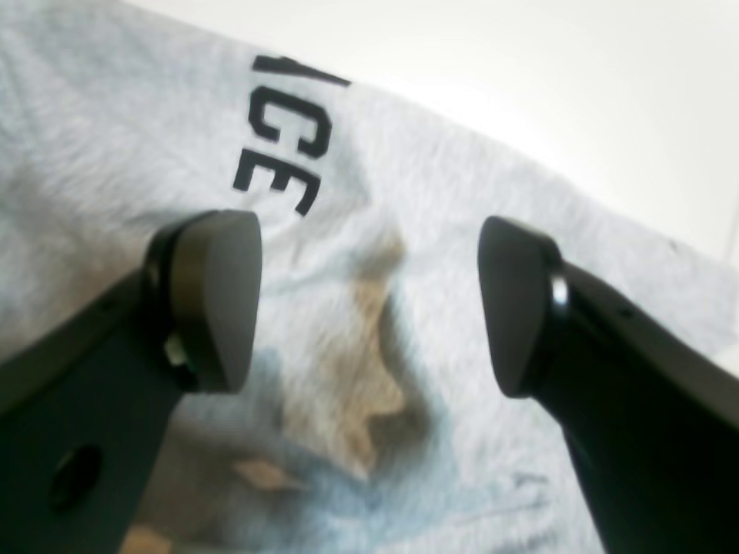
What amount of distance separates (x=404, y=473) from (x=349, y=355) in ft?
0.184

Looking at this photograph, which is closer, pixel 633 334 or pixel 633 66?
pixel 633 334

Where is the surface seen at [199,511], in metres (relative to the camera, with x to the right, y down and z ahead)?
(-0.068, 0.094, 0.168)

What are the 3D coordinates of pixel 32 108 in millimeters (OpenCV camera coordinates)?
(-128, -64, 158)

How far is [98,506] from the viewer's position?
6.6 cm

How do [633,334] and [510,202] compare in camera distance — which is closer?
[633,334]

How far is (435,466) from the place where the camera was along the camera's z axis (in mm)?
180

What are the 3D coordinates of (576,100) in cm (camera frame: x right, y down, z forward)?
(9.2, -7.9, 18.9)

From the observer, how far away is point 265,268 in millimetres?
169

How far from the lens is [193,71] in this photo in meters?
0.165

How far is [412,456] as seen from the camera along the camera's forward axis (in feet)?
0.589

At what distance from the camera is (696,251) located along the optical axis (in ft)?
0.650

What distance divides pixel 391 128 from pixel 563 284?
0.396 feet

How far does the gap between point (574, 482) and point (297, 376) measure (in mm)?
130

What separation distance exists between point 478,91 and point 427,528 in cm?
18.8

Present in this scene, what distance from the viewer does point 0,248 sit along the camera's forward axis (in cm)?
15.7

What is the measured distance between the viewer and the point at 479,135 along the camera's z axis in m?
0.182

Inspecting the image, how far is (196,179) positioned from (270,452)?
4.47 inches

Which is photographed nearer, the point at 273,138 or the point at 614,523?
the point at 614,523

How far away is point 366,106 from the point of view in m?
0.175

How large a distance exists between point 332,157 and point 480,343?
10.1 centimetres
